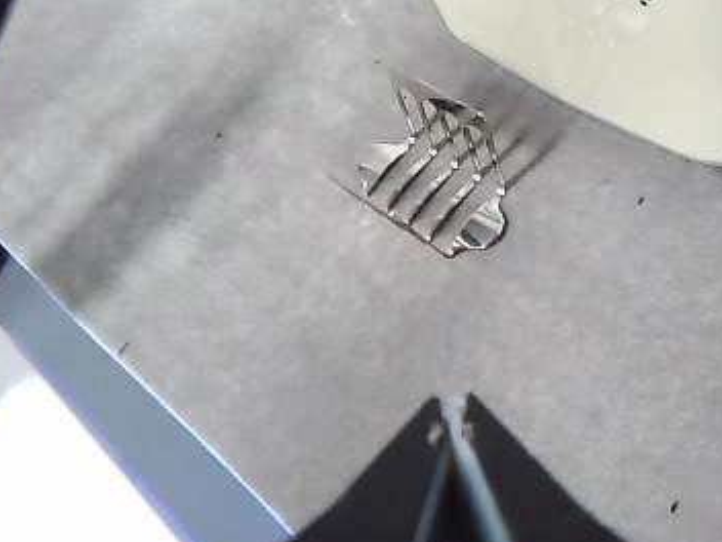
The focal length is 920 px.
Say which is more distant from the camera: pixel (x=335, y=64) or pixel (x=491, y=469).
Pixel (x=335, y=64) sits farther back.
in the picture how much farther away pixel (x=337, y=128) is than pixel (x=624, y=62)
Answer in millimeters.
Estimated 177 mm.
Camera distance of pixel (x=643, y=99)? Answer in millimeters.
Approximately 444 mm.
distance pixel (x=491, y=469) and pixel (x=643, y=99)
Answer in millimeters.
Roughly 377 mm in a straight line.
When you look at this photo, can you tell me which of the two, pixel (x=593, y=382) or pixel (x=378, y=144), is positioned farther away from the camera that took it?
Pixel (x=378, y=144) is deeper.
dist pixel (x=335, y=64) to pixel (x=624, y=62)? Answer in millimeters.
It comes to 251 mm.
